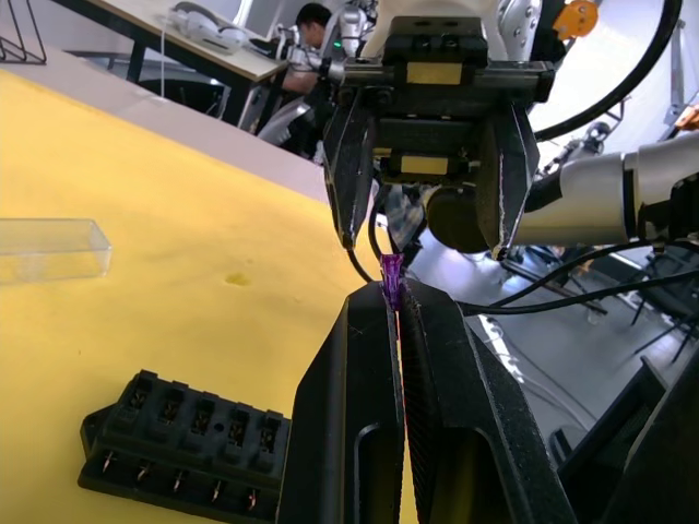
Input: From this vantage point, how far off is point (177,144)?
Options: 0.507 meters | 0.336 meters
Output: 0.507 meters
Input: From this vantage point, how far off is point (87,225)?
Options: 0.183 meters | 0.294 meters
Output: 0.294 meters
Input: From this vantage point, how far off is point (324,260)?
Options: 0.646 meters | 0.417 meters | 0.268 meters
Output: 0.417 meters
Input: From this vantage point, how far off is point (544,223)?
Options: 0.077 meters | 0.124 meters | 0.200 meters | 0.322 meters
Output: 0.322 meters
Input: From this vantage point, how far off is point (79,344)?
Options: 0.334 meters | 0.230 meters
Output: 0.230 meters
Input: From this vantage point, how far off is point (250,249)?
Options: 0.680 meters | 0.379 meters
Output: 0.379 meters
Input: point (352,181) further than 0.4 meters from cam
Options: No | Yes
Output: No
